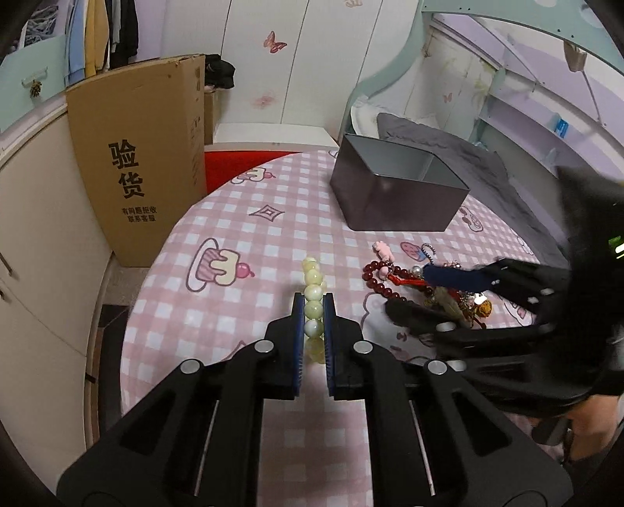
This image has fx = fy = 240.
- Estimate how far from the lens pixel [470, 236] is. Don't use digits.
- twenty-nine centimetres
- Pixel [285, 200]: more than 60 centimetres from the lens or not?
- no
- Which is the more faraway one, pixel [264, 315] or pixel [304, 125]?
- pixel [304, 125]
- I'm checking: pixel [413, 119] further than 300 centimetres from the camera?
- no
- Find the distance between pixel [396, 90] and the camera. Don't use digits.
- one hundred twenty-five centimetres
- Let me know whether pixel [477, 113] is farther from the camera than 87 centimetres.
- yes
